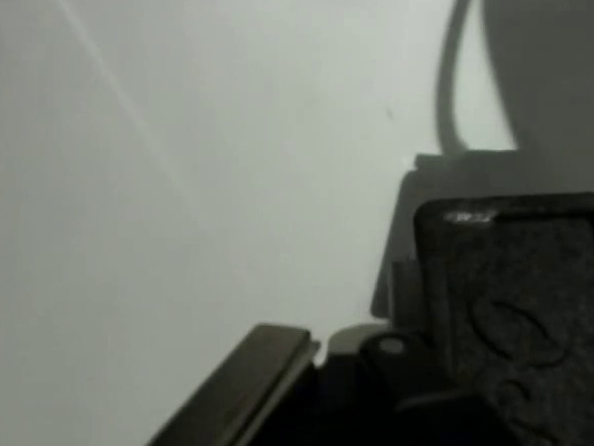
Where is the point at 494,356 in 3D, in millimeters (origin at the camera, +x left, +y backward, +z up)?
(-41, -149, -28)

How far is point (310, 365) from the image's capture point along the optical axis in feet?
0.384

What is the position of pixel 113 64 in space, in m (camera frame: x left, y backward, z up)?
(0.067, -0.290, 0.059)

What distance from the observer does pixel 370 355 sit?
11.9 centimetres

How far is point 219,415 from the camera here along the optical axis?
0.346ft

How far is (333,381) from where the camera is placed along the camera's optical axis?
12.1 cm

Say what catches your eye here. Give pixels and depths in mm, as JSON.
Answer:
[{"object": "board eraser", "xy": [560, 268], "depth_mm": 156}]

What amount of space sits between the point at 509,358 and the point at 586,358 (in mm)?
16

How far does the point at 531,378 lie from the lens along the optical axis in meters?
0.147

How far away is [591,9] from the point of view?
25.0 cm

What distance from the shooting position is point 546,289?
0.505ft

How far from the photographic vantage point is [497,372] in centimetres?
14.7
